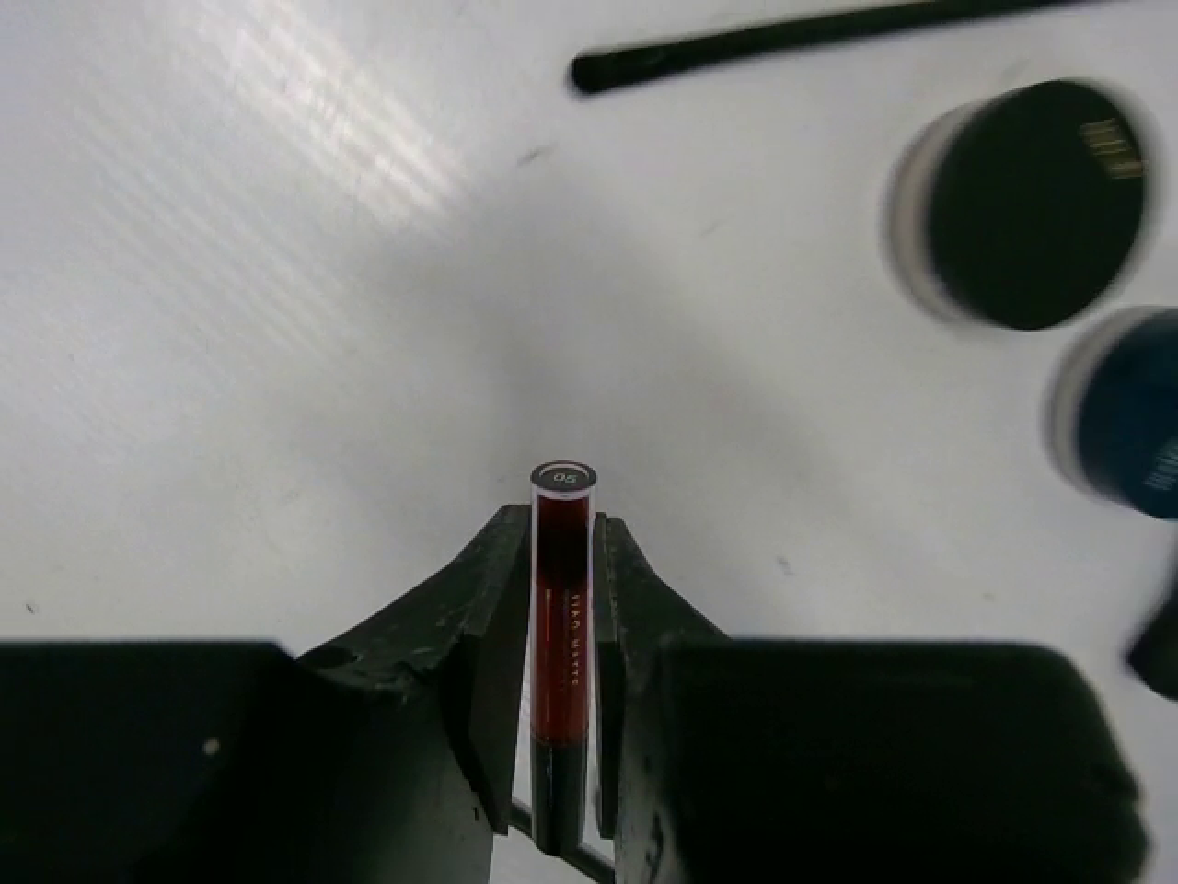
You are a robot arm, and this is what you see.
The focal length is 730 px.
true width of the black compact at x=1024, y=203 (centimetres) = 6.4
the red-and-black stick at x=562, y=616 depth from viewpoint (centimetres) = 14.7
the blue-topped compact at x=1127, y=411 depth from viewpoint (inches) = 8.2
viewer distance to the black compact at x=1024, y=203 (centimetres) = 18.4
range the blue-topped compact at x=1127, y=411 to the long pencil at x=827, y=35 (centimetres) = 13.7
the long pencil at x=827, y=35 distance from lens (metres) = 0.188
